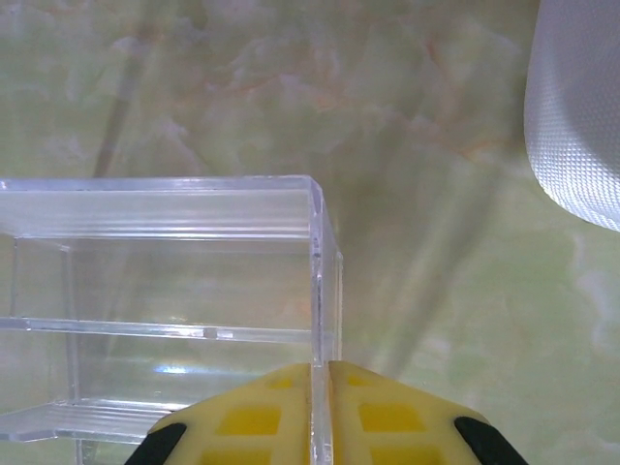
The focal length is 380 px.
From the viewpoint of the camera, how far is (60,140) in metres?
0.14

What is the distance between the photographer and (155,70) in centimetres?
13.7

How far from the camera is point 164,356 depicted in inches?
5.76

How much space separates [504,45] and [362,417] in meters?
0.12

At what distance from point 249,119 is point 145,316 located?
0.09 meters

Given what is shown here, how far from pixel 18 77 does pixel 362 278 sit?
0.15 meters

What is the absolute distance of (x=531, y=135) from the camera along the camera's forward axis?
4.77 inches

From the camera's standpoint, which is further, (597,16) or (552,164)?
(552,164)

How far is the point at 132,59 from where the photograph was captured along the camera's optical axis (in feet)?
0.45

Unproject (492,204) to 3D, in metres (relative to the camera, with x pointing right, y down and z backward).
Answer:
(0.062, -0.010, -0.129)

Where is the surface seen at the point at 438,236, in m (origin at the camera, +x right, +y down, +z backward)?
(0.044, 0.001, -0.132)

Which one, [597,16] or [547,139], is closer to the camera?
[597,16]

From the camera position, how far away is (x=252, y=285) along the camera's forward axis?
0.14 meters

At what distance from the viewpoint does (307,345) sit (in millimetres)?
140

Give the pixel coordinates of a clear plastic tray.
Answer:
(165, 291)

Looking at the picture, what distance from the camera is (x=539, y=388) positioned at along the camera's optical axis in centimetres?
13.2

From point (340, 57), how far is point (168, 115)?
6.6 centimetres

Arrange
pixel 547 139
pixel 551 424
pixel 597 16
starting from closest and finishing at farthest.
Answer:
pixel 597 16 → pixel 547 139 → pixel 551 424
